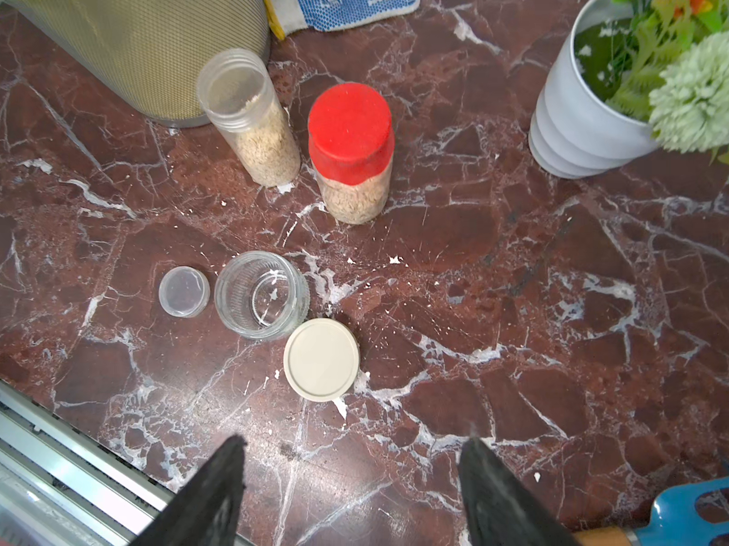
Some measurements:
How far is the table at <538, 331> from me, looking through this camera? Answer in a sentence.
I'd estimate 332mm.

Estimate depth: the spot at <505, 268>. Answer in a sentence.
It's roughly 345mm from the lens.

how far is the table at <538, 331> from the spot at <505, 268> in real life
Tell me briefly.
approx 69mm

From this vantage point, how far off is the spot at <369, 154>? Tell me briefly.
Roughly 235mm from the viewpoint.

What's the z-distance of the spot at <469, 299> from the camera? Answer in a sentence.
The camera is 341mm from the spot at <469, 299>.

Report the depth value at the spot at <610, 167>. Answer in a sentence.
It's roughly 310mm from the lens.

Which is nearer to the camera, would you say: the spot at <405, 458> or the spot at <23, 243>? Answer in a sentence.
The spot at <405, 458> is closer.

